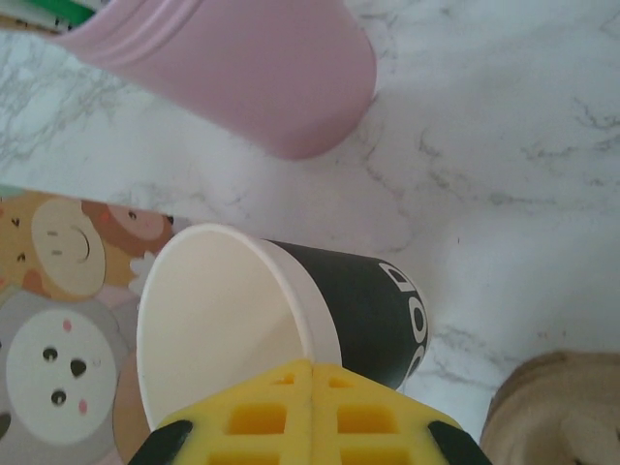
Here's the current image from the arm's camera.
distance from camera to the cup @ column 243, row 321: 164 millimetres
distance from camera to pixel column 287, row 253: 117 millimetres
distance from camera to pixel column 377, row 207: 237 millimetres
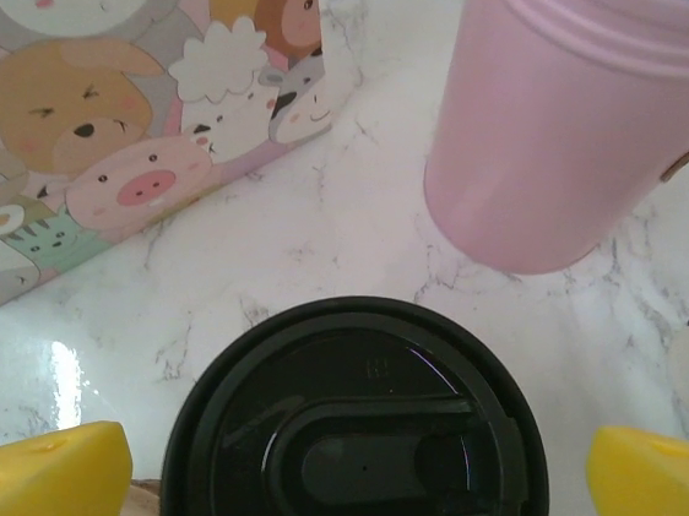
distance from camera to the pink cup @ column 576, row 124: 156 millimetres
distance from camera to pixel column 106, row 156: 207 millimetres
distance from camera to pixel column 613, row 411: 222 millimetres
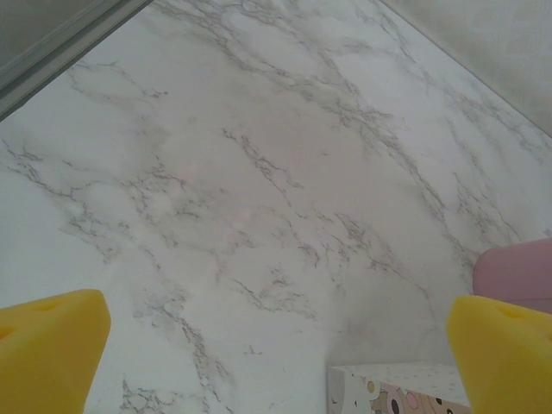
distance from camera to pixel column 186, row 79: 335 millimetres
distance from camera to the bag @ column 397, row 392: 208 millimetres
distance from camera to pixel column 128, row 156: 292 millimetres
